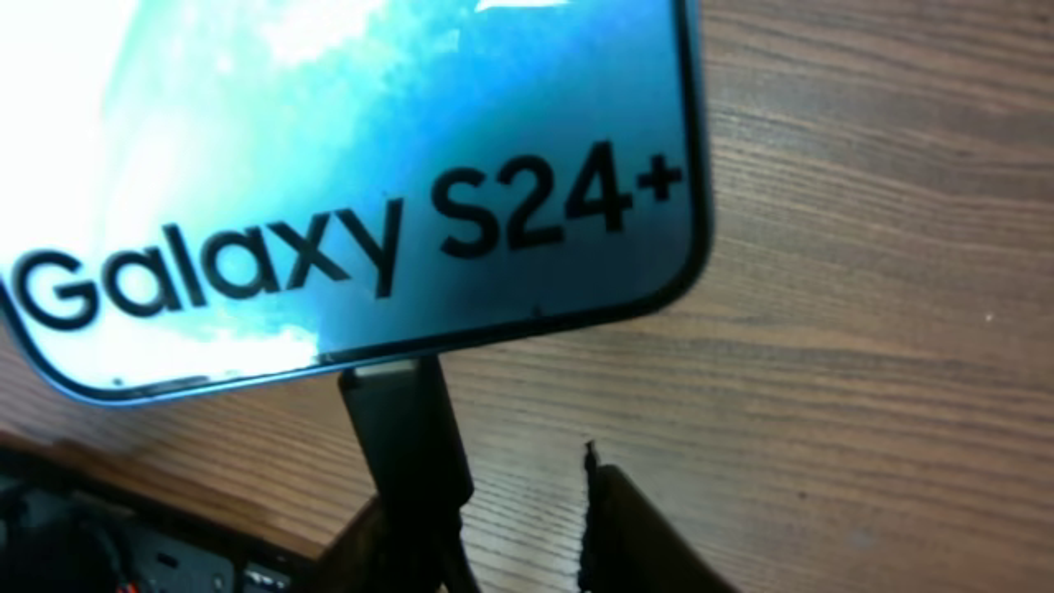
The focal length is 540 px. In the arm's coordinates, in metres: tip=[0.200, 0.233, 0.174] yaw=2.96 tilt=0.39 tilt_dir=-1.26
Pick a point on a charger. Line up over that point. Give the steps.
Charger: pixel (404, 435)
Going straight down, the gripper lands at: (591, 331)
Offset right in the image ≈ -0.008 m
Offset up in the image ≈ 0.021 m, ignoring height (the point only appears below the landing spot because of the viewpoint)
Image right, in the arm's axes = (cos(yaw), sin(yaw)) = (cos(2.96), sin(2.96)) = (-0.984, 0.181)
Image up, in the arm's axes = (-sin(yaw), cos(yaw)) = (-0.181, -0.984)
Move = offset right · image right + offset up · image up = -0.008 · (-0.984, 0.181) + 0.021 · (-0.181, -0.984) = (0.004, -0.022) m
Goal = tip + move = (0.200, 0.233) + (0.004, -0.022) = (0.204, 0.211) m
Distance to move = √(0.004² + (-0.022)²) = 0.022 m
Lined up before the move (within 0.02 m)? 0.022 ≥ 0.02, so no
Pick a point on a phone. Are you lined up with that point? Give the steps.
Phone: pixel (364, 183)
Going straight down, the gripper lands at: (591, 331)
Offset right in the image ≈ -0.006 m
Offset up in the image ≈ 0.049 m
Image right, in the arm's axes = (cos(yaw), sin(yaw)) = (cos(2.96), sin(2.96)) = (-0.984, 0.181)
Image up, in the arm's axes = (-sin(yaw), cos(yaw)) = (-0.181, -0.984)
Move = offset right · image right + offset up · image up = -0.006 · (-0.984, 0.181) + 0.049 · (-0.181, -0.984) = (-0.003, -0.049) m
Goal = tip + move = (0.200, 0.233) + (-0.003, -0.049) = (0.197, 0.184) m
Distance to move = √((-0.003)² + (-0.049)²) = 0.049 m
Lined up (within 0.02 m)? 0.049 ≥ 0.02, so no
